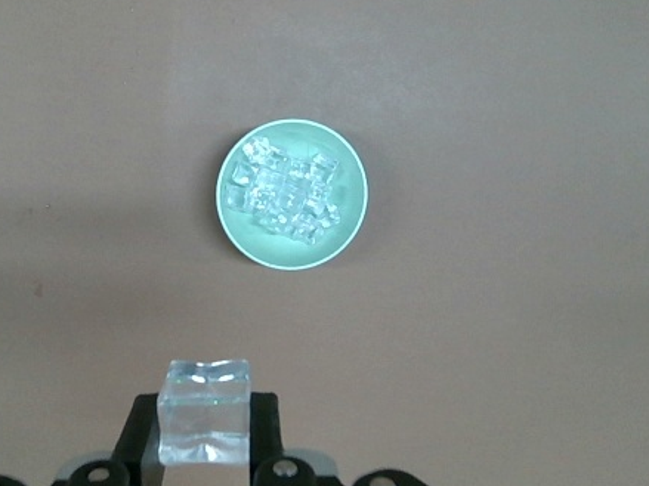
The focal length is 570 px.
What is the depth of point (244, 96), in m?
0.546
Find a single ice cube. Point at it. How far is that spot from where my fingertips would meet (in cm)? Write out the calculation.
Where the fingertips would meet: at (205, 424), depth ≈ 16.4 cm
Single ice cube: at (206, 411), depth ≈ 14.4 cm
Forward = object depth − fingertip depth = 14.4 − 16.4 = -2.0 cm
Right of the fingertips ≈ 0.2 cm
Down from the fingertips ≈ -1.0 cm
Distance = √(forward² + right² + down²) = √((-2.0)² + 0.2² + (-1.0)²) = 2.2 cm
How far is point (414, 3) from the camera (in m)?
0.540
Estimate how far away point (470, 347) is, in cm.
59.2
